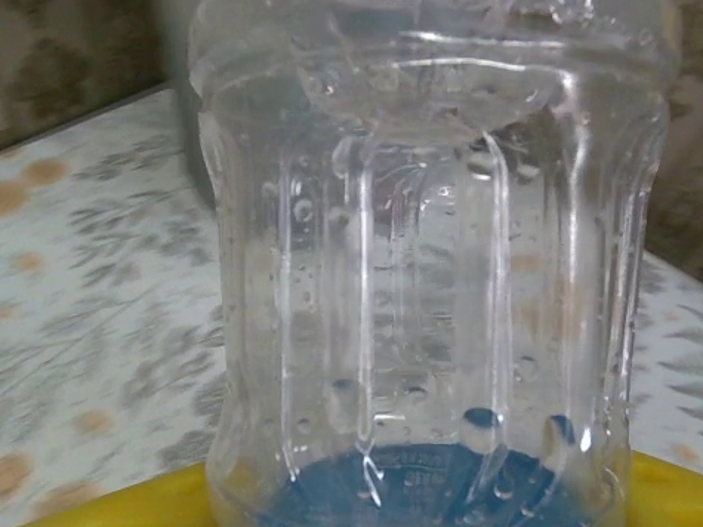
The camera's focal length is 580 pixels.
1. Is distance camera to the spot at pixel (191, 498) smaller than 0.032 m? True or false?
False.
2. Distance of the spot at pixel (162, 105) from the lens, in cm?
About 53.2 cm.
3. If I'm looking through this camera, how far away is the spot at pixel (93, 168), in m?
About 0.468 m.
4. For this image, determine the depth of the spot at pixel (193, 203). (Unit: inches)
About 18.0 in.
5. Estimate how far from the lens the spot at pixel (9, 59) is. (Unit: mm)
About 461 mm.
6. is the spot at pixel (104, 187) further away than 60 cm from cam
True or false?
False.
